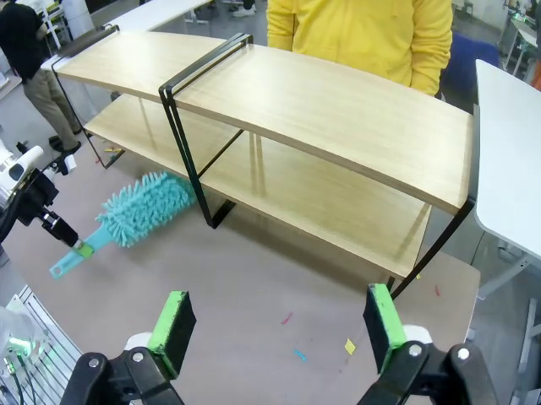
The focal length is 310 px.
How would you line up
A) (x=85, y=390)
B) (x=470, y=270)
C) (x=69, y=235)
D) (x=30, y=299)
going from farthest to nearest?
(x=30, y=299), (x=470, y=270), (x=69, y=235), (x=85, y=390)

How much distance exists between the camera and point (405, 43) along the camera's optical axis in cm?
56.5

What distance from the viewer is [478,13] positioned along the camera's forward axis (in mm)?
3388

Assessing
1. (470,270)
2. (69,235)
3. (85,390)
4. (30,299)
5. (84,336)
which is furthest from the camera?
(30,299)

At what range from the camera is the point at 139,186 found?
0.582 m

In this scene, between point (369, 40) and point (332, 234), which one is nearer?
point (332, 234)

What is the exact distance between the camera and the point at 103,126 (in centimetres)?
66.5

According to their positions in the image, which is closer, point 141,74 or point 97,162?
point 141,74

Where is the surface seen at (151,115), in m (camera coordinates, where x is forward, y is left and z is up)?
(0.675, 0.287, 0.225)

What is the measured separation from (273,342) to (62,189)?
0.739 metres

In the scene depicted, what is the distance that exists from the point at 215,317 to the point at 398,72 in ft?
2.194

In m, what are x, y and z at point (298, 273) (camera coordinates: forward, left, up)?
(0.603, -0.056, -0.131)

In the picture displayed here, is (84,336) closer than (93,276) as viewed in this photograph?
Yes

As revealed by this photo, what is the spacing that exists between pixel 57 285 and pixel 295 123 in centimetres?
65.9

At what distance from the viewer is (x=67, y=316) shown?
1.804 ft

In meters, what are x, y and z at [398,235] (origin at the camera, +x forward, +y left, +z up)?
(0.459, -0.204, -0.044)

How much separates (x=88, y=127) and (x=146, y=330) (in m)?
0.517

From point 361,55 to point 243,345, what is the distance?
657 millimetres

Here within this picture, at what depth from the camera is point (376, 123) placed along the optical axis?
1.146 feet

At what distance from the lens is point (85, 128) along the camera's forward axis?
0.667 m

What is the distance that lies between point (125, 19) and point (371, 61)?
167.5 centimetres

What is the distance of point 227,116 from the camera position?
0.366 m

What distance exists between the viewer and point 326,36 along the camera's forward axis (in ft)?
2.044
